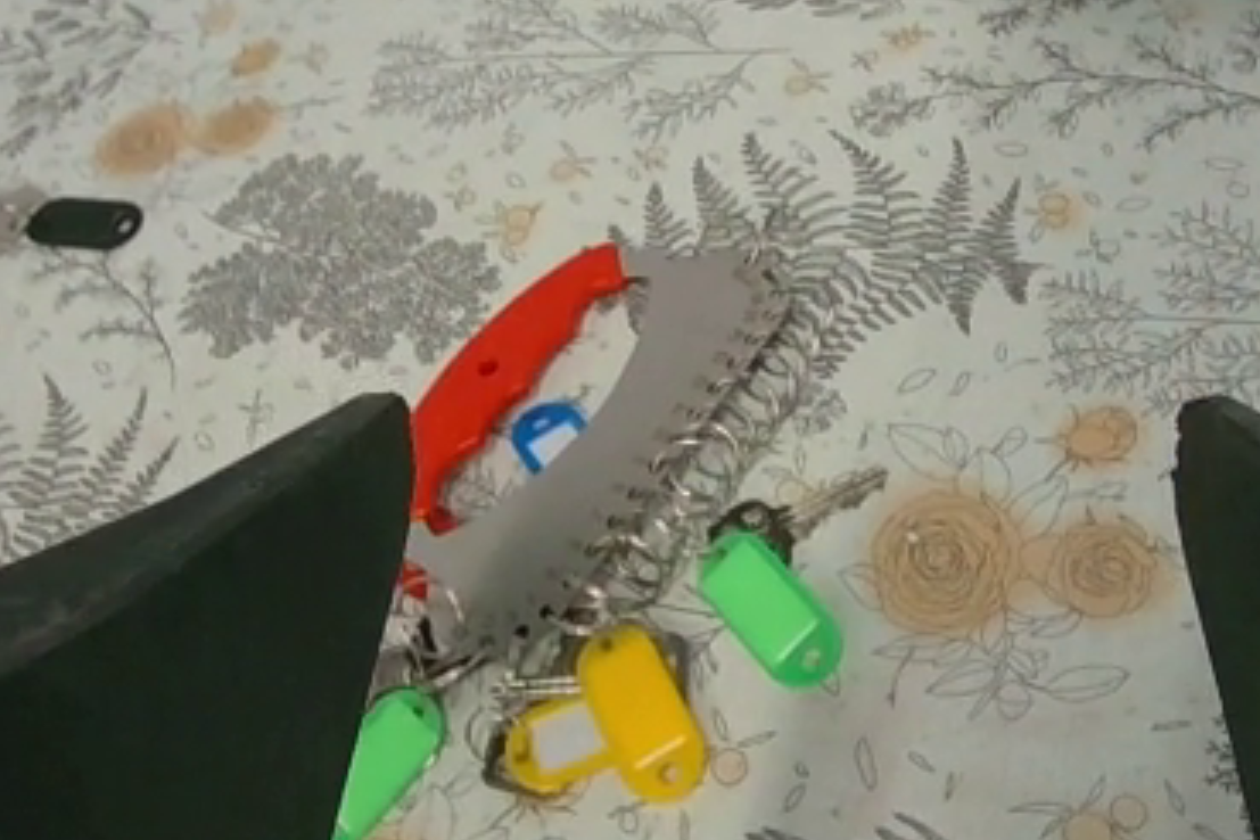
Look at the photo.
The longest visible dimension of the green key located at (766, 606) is 4.8 cm.
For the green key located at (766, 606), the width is 2.2 cm.
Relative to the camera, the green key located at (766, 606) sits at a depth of 35.3 cm.
